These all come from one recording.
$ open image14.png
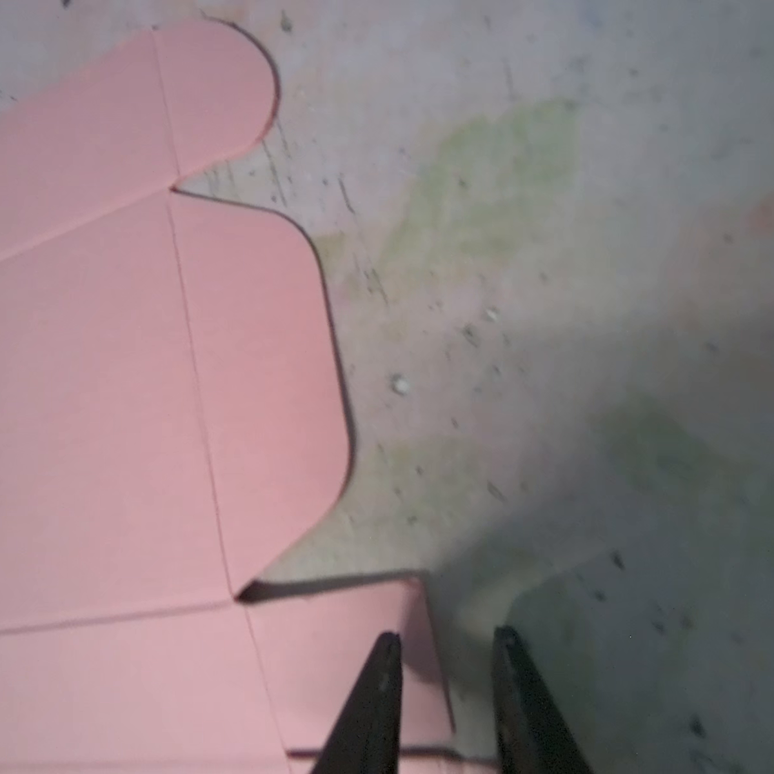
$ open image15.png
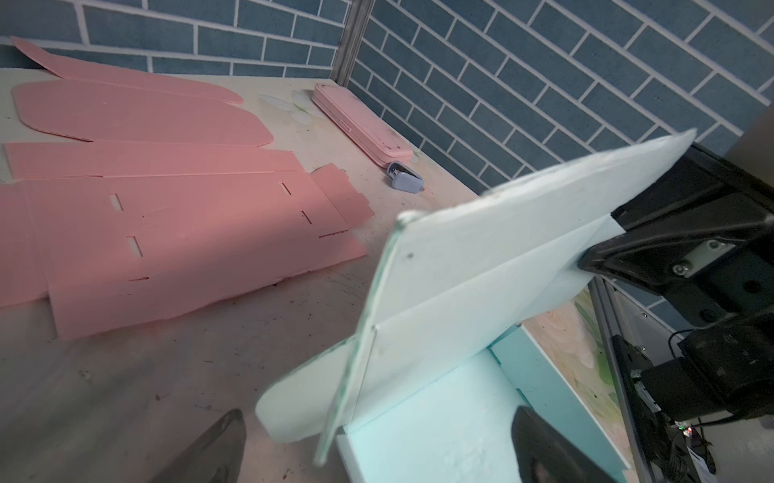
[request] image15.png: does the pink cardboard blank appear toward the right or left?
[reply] Left
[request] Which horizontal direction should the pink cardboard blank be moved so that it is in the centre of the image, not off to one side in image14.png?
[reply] Right
